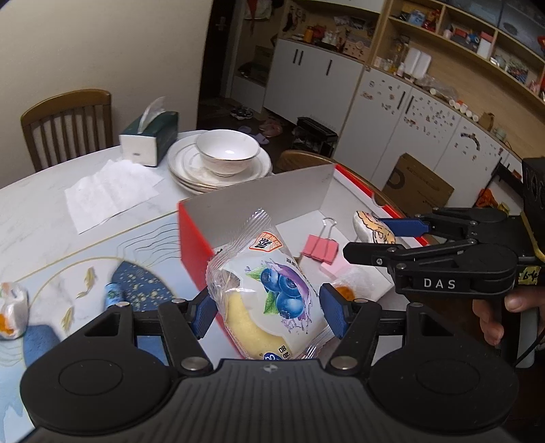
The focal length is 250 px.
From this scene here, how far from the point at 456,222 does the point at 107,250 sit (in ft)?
1.42

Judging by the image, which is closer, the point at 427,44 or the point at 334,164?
the point at 334,164

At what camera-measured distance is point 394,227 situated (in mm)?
224

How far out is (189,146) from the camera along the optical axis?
48.8 centimetres

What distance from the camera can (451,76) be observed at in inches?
50.33

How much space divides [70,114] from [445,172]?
7.121ft

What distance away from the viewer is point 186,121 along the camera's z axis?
1.28 m

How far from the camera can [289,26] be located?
1950 millimetres

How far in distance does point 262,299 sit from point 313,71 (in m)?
2.29

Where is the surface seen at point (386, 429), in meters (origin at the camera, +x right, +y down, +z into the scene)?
(0.024, 0.041, 0.035)

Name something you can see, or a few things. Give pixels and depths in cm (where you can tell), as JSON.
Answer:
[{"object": "red-and-white box", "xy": [194, 245], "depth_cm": 26.6}, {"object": "toy", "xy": [370, 227], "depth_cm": 20.5}, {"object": "small blue bottle", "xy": [114, 293], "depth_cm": 26.2}, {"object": "paper sheet", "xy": [109, 191], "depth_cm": 40.7}, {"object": "tissue box", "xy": [150, 136], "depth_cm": 43.8}, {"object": "clear snack packet", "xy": [269, 296]}]

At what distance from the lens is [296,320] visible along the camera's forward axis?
0.13 metres

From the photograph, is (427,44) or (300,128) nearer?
(427,44)

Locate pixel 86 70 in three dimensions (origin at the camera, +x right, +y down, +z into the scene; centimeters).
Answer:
(-78.3, -66.7, 71.8)

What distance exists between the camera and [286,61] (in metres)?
2.06

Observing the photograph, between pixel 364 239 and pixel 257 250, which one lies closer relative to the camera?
pixel 257 250

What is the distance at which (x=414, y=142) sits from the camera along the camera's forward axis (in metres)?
1.52

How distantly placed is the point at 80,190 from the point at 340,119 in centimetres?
196.6
